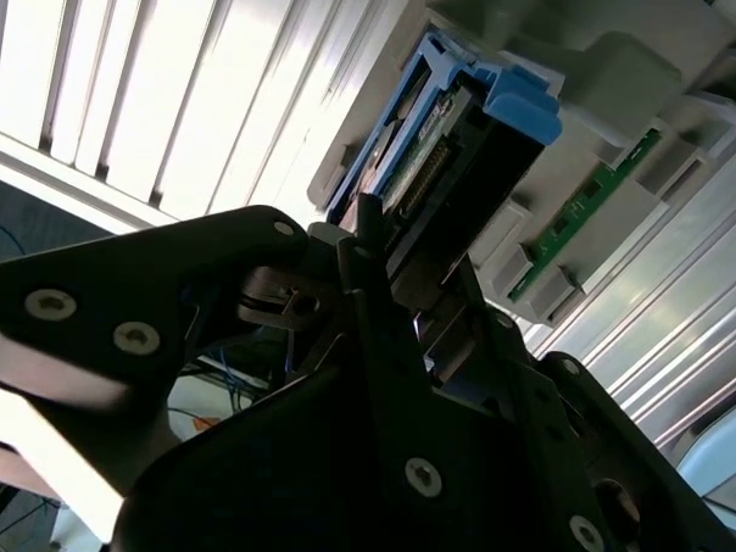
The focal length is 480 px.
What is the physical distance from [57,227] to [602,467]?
149.3 cm

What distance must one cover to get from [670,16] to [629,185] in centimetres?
9.7

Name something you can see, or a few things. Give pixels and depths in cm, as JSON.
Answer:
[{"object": "disk", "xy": [449, 137], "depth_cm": 12.6}]

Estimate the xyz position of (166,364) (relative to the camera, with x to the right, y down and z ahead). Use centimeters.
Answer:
(-2.9, 1.3, 6.9)

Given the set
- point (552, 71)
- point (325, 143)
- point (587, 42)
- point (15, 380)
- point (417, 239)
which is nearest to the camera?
point (15, 380)

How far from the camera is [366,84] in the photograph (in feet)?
0.96

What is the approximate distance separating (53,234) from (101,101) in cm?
120.3

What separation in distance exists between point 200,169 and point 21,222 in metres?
1.26

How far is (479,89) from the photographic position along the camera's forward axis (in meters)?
0.13

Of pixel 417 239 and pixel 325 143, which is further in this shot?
pixel 325 143

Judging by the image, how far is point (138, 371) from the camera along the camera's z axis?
6.6 centimetres

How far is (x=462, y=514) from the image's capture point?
0.222ft

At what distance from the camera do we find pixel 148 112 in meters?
0.32

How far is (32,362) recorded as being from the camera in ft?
0.21

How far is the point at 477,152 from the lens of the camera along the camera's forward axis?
0.12 meters

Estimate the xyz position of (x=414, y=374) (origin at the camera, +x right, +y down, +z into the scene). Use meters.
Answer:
(0.008, 0.017, 0.085)

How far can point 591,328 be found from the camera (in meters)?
0.38

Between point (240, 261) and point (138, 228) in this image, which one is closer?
point (240, 261)
